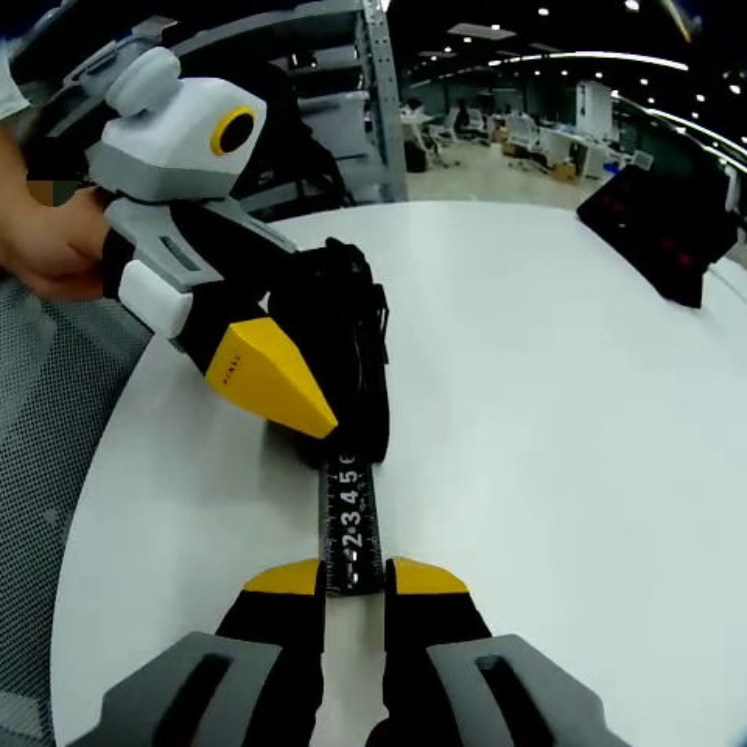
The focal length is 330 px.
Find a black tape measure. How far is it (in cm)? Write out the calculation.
Position in the image: (349, 522)
Opposite edges: (321, 528), (377, 521)
Span in pixels = sqrt((377 - 321)^2 + (528 - 521)^2) = 56 px
Physical span: about 2.2 cm
Depth = focal length * physical span / span in pixels = 330 * 2.2 / 56 = 13.0 cm
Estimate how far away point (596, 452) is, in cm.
14.3
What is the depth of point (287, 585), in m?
0.082
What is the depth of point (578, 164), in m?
2.480
